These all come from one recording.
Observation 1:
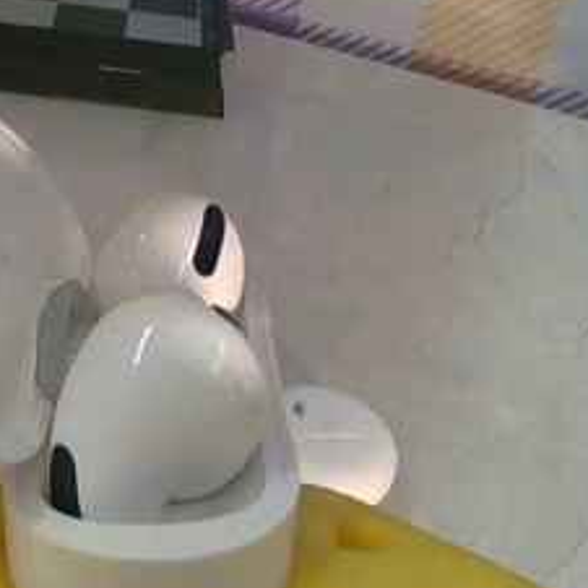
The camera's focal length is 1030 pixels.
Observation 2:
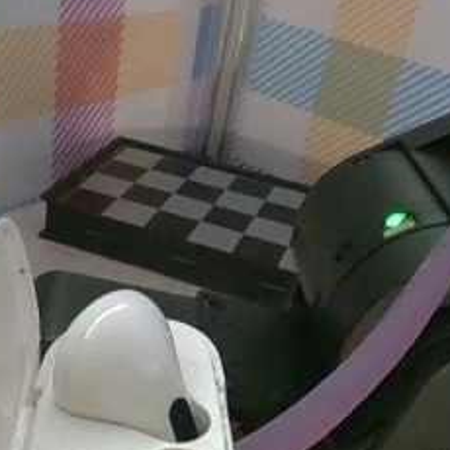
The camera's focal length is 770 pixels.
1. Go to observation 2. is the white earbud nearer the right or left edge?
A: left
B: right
A
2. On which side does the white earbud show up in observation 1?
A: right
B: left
B
